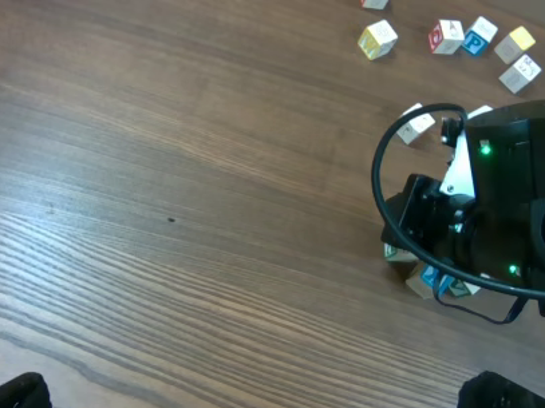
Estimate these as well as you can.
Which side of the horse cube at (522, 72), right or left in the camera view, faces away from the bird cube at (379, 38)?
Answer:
Right
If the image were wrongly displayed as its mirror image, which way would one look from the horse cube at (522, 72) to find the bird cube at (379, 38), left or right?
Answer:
Right
